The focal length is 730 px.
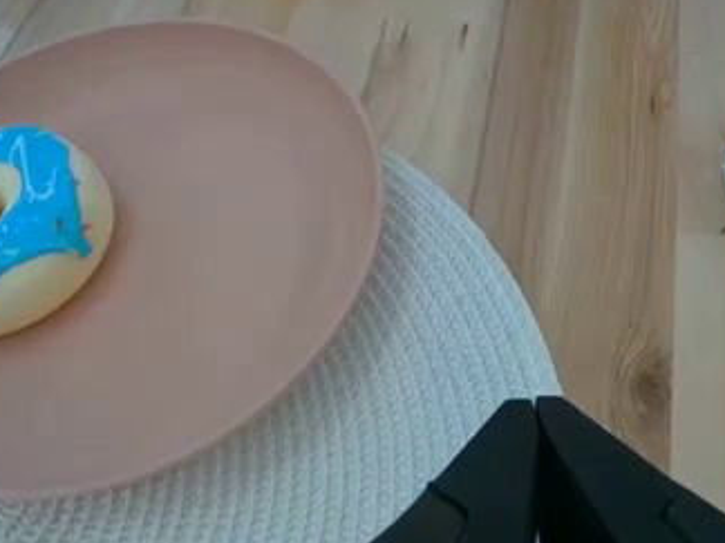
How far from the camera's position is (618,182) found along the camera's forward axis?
0.874 feet

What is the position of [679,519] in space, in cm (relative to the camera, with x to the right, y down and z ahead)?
(2.9, 2.3, 6.3)

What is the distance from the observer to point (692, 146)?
269 millimetres

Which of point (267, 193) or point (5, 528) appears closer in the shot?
point (5, 528)

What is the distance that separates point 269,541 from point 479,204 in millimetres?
139

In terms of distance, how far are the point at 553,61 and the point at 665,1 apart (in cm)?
6.3

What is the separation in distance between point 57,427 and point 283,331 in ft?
0.247

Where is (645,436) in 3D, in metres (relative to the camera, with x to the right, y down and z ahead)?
(0.088, 0.052, 0.213)

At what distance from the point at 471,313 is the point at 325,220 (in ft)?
0.212

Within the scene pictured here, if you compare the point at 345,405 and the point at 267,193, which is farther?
the point at 267,193

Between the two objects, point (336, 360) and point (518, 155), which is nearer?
point (336, 360)

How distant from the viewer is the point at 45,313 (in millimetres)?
259

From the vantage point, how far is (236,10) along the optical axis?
356 millimetres

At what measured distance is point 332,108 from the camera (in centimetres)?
28.2

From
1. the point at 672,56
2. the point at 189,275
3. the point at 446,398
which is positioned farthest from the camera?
the point at 672,56

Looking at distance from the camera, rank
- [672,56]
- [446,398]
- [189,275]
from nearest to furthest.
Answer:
[446,398], [189,275], [672,56]

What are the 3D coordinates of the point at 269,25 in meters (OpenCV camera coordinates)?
(-0.040, -0.112, 0.347)

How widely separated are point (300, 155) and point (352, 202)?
3.2 cm

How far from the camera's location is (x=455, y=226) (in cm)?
26.6

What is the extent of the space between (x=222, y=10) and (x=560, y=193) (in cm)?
18.8

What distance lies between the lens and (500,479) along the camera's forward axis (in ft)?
0.246

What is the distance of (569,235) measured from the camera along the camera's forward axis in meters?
0.257

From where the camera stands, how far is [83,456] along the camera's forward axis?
0.240m
